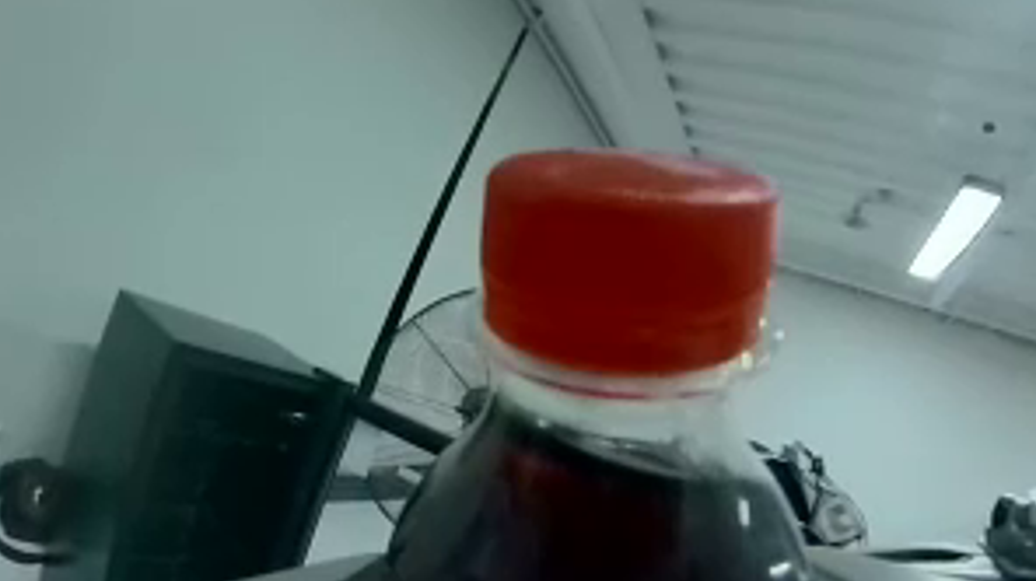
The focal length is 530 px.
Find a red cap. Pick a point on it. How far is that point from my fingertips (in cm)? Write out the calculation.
Where the fingertips would meet: pixel (612, 529), depth: about 11.0 cm
Red cap: pixel (628, 260), depth: about 6.7 cm
Forward = object depth - fingertip depth = 6.7 - 11.0 = -4.3 cm
Right of the fingertips: about -0.1 cm
Down from the fingertips: about -5.7 cm
Total distance = sqrt(forward^2 + right^2 + down^2) = sqrt((-4.3)^2 + (-0.1)^2 + (-5.7)^2) = 7.1 cm
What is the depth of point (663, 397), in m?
0.074
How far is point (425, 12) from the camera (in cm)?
168.1
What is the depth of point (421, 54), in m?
1.727
